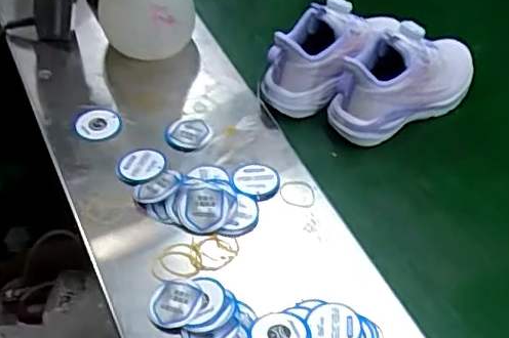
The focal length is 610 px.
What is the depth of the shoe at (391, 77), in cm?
70.0
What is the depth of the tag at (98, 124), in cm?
65.8
